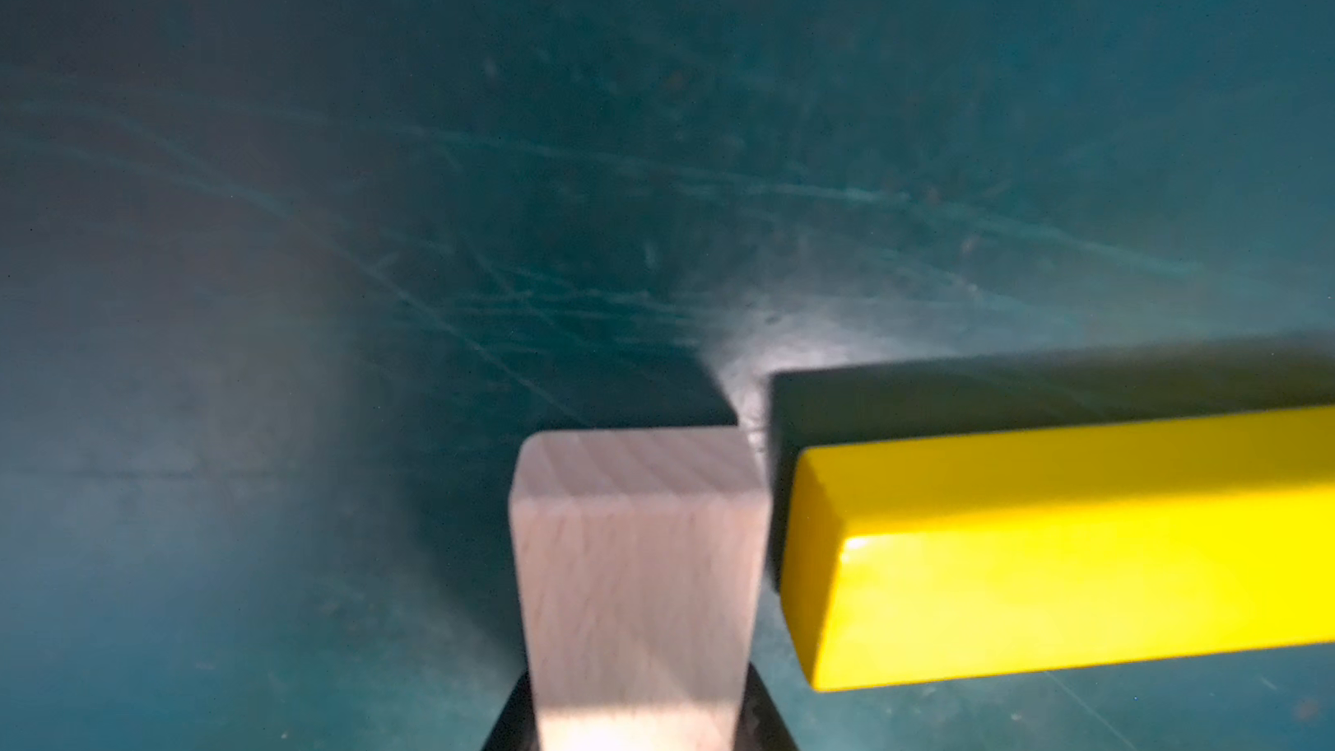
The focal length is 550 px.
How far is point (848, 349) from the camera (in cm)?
6.8
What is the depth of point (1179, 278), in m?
0.066
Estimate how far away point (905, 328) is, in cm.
6.7
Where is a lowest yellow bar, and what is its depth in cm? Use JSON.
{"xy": [1013, 552], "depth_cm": 6.8}
